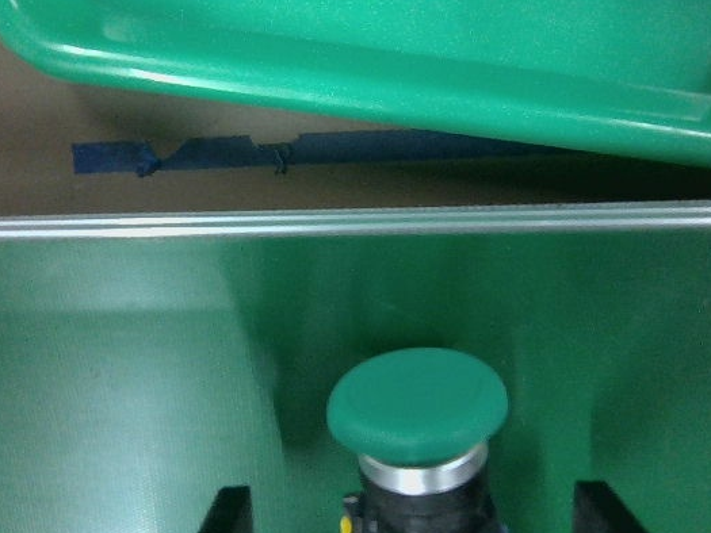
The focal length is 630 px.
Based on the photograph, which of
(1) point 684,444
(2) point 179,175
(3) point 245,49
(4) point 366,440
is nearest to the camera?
(4) point 366,440

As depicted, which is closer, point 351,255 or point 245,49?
point 351,255

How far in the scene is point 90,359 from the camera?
154mm

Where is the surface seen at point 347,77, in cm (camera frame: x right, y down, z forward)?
(-0.2, -5.3, 17.9)

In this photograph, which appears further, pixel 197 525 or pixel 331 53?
pixel 331 53

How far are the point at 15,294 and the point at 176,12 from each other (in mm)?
100

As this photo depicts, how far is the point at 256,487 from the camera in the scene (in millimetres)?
163

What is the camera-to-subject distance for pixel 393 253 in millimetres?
146

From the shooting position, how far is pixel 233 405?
0.516ft

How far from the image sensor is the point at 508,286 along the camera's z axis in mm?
147

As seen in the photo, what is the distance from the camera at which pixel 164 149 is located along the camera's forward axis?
0.687 ft

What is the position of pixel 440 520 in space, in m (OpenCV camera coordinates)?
(0.018, 0.054, 0.133)

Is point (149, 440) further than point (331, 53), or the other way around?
point (331, 53)

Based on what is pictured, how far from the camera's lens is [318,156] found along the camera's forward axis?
0.21 meters

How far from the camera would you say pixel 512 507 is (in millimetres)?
163

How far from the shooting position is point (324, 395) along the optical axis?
0.512ft

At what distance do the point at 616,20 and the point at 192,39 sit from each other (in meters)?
0.13

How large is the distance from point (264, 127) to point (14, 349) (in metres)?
0.10

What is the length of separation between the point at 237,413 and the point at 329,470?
2.8cm

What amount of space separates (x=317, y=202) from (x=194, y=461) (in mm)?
93

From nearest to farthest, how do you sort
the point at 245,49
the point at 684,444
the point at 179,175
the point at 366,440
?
the point at 366,440 < the point at 684,444 < the point at 245,49 < the point at 179,175

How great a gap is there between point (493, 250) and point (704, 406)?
0.07m

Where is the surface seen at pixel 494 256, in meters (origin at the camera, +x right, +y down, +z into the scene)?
(0.032, -0.002, 0.146)
